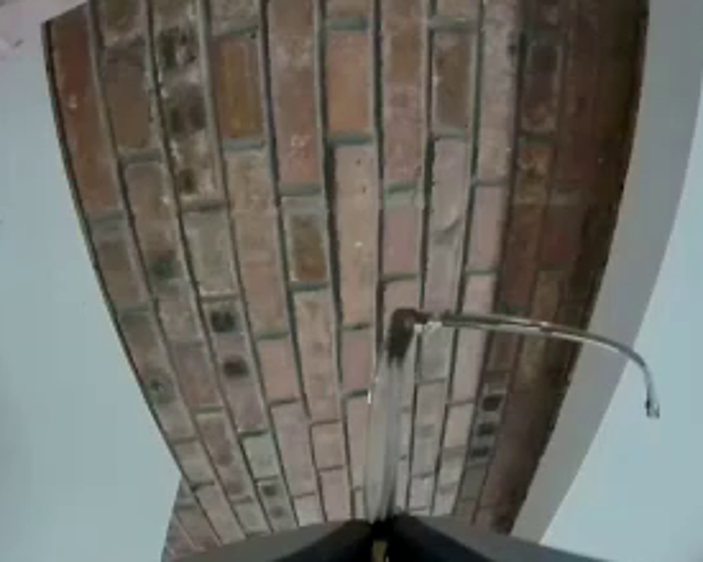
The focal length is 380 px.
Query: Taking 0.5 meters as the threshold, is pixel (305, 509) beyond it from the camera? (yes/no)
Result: yes
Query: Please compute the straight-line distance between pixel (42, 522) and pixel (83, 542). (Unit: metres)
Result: That's roughly 0.070 meters.
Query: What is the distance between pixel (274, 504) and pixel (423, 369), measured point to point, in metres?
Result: 0.411 meters
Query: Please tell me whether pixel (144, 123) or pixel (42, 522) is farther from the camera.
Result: Pixel (144, 123) is deeper.
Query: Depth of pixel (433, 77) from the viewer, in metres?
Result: The depth is 0.408 meters.
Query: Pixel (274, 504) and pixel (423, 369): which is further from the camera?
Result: I'd go with pixel (274, 504).
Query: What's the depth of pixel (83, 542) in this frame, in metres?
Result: Somewhere near 0.319 meters.
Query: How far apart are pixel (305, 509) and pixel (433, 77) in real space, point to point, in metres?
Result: I'd say 0.765 meters.
